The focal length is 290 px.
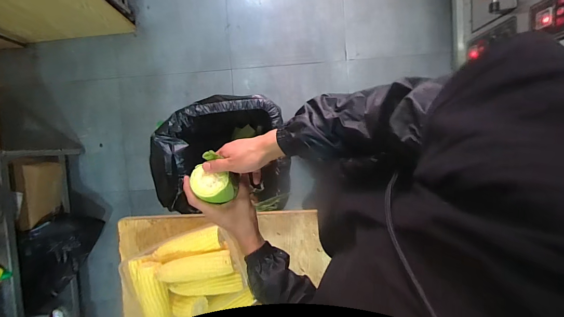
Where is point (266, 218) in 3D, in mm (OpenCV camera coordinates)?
(-44, 167, 818)

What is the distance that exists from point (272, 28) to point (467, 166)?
5.229 ft

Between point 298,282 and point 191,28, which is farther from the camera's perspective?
point 191,28

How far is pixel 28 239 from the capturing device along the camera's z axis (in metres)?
1.24

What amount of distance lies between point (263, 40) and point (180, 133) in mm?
813

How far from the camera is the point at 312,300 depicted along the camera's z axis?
49.5 centimetres

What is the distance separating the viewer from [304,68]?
160.9 centimetres

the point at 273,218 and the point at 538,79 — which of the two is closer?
the point at 538,79

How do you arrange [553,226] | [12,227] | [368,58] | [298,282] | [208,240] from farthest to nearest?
[368,58], [12,227], [208,240], [298,282], [553,226]

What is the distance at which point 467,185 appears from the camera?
0.569 ft

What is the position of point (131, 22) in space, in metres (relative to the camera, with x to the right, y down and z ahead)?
(-0.825, -0.746, 1.605)

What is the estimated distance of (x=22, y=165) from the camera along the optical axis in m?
1.29

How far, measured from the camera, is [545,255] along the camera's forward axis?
0.13 metres

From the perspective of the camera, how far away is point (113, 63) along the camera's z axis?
1.66 metres

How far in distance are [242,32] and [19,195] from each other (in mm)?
1285

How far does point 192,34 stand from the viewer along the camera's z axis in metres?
1.59

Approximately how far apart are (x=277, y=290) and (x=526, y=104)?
0.44 metres

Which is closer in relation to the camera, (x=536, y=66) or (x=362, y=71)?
(x=536, y=66)

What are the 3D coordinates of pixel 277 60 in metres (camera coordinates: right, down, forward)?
(-0.027, -0.533, 1.597)

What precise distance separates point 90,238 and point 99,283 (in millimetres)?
309

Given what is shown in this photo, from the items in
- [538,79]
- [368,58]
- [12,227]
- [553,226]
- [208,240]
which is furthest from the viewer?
[368,58]

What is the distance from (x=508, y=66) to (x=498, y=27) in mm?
1201

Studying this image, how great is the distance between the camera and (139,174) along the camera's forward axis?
1667 mm
